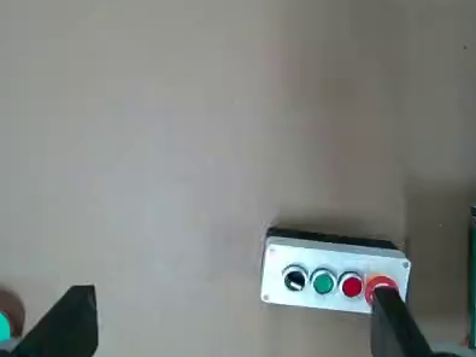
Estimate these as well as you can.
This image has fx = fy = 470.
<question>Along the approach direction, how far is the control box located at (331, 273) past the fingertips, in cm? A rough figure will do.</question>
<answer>Approx. 37 cm.</answer>
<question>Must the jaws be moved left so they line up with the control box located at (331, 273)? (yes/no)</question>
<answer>no</answer>
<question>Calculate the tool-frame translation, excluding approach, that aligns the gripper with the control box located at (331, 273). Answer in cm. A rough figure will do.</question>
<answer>8 cm right / 15 cm down.</answer>
